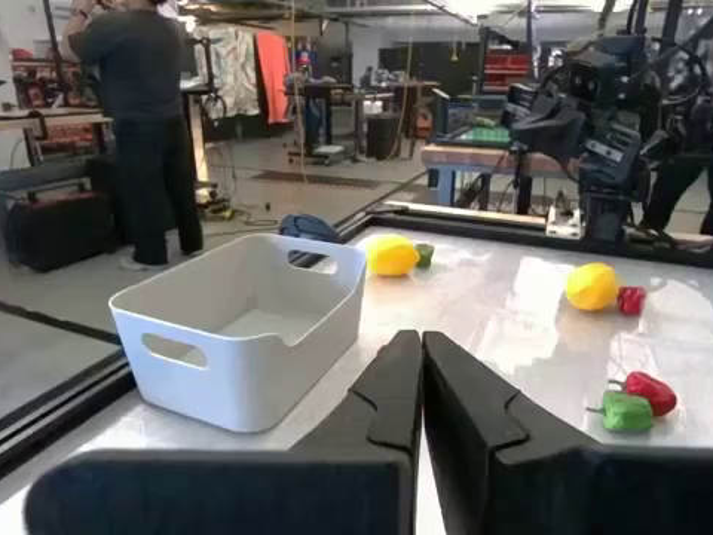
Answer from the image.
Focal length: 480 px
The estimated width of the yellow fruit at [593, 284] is 5.3 cm.
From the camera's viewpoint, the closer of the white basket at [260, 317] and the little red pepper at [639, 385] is the little red pepper.
